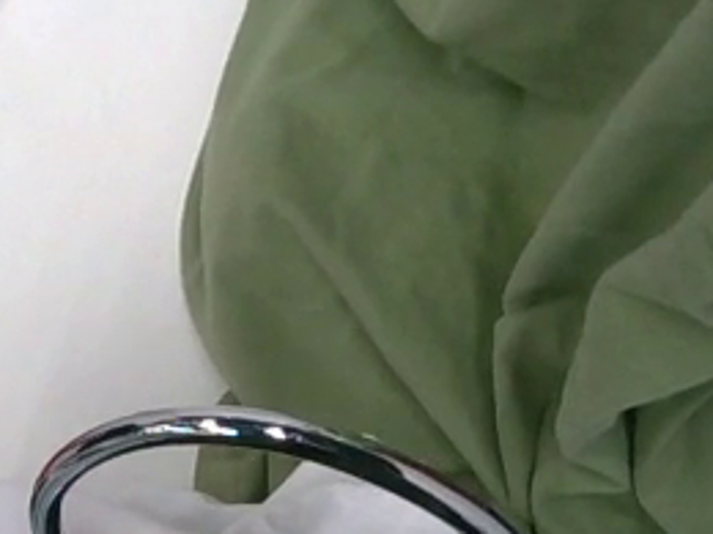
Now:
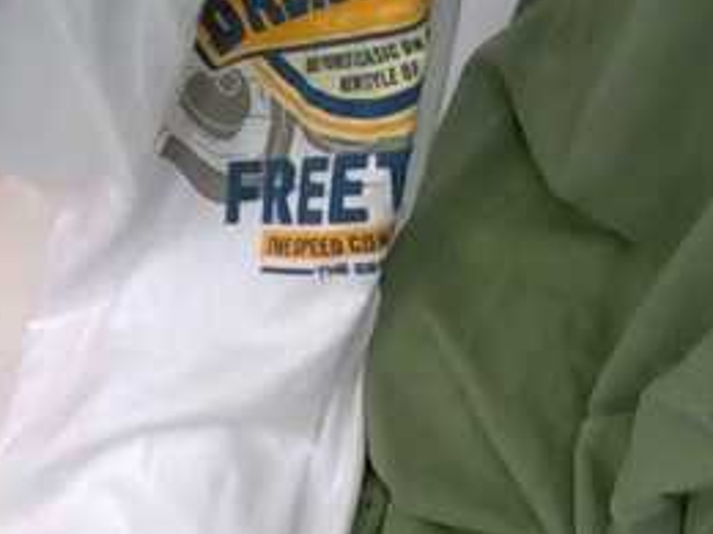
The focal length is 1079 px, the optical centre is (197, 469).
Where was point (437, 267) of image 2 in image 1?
[286, 146]
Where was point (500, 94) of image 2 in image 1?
out of view
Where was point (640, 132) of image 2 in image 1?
out of view
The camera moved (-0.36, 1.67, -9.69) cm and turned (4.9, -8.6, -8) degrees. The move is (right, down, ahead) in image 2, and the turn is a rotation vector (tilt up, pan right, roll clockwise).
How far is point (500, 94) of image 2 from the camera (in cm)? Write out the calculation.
Match in image 1: out of view, so can't triangulate
Depth by eye ≈ 47.5 cm
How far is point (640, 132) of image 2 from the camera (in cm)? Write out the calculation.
Match in image 1: out of view, so can't triangulate
Depth by eye ≈ 33.8 cm
